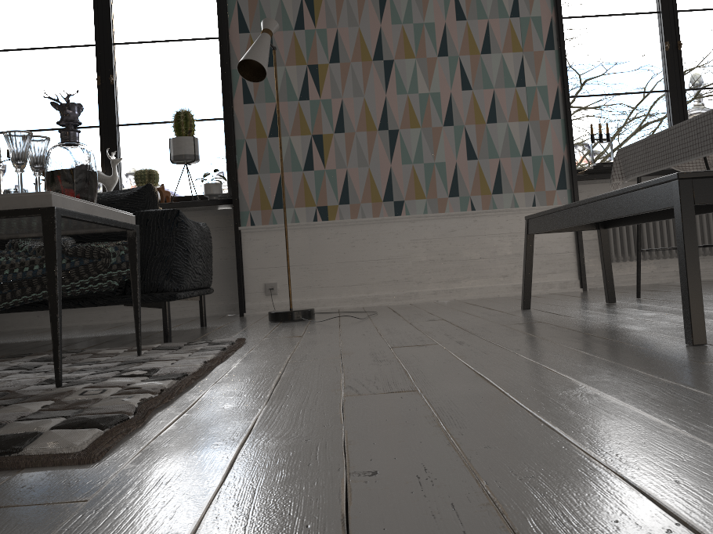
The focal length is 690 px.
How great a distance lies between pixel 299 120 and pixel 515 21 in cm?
166

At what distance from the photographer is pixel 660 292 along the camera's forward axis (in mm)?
3979

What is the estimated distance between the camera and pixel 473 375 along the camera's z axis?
1.61m

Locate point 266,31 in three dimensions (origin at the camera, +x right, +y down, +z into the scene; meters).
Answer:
(-0.50, -1.31, 3.79)

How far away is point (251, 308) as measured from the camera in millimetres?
4662

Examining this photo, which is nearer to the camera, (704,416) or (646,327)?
(704,416)

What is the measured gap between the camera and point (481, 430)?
1.09 meters

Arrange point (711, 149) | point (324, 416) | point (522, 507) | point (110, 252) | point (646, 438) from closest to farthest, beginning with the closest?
point (522, 507), point (646, 438), point (324, 416), point (711, 149), point (110, 252)

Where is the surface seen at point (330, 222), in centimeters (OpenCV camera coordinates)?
(-18, -30, 467)

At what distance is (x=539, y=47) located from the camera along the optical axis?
4740 millimetres

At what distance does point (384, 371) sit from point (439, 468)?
0.85m

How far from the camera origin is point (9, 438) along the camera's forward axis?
1.15 meters

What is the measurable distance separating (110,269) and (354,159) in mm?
2178

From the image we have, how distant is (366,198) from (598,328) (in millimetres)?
2560

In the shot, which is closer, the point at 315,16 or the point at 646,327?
the point at 646,327

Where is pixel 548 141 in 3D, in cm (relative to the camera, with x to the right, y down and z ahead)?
(133, -87, 474)

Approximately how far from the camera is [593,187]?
5.03m

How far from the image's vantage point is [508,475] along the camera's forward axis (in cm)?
85

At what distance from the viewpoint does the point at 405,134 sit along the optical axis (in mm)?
4713

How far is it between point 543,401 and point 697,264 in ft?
2.73

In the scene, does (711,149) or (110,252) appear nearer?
(711,149)

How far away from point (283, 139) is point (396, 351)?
9.34ft

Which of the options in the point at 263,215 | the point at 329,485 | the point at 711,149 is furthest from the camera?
the point at 263,215
